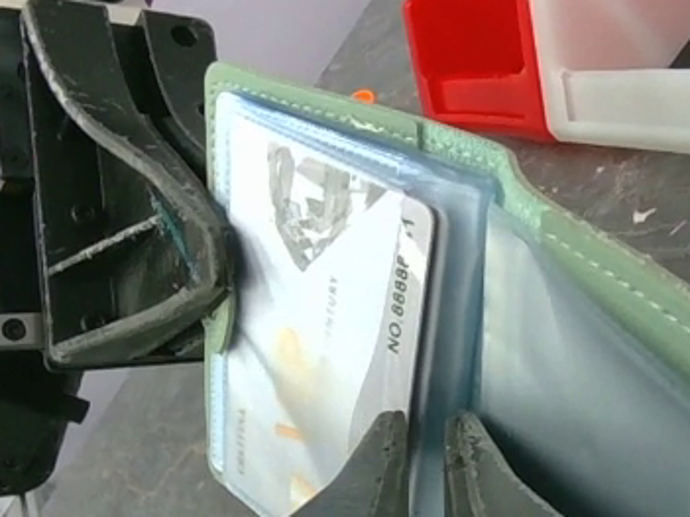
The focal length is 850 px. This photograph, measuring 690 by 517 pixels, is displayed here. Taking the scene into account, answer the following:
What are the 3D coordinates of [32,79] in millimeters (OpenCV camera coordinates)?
(-84, -48, 245)

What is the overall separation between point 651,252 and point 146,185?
0.647 ft

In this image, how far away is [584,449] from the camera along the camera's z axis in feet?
0.378

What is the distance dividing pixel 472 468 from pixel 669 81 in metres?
0.220

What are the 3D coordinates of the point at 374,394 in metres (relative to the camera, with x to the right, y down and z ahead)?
(0.005, 0.024, 0.150)

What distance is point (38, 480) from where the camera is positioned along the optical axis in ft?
1.150

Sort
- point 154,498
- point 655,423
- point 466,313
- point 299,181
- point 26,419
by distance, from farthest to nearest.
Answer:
point 154,498 → point 26,419 → point 299,181 → point 466,313 → point 655,423

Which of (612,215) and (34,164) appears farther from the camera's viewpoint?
(612,215)

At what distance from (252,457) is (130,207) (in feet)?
0.243

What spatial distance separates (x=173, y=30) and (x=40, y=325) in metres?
0.094

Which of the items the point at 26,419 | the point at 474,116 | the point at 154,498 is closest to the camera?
the point at 26,419

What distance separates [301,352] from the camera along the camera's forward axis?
0.546ft

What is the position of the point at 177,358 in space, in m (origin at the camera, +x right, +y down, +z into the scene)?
(-0.048, 0.029, 0.251)

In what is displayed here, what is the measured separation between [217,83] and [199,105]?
0.068 metres

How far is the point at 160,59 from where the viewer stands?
25.0 centimetres

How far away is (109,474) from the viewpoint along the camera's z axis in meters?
0.658

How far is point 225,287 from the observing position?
0.572 ft

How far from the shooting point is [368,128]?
147mm

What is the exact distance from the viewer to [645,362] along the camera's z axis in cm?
10.4

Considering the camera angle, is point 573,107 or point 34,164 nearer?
point 34,164

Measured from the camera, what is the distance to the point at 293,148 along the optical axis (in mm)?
160

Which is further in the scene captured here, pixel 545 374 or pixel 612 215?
pixel 612 215

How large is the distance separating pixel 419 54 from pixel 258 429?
0.318 m
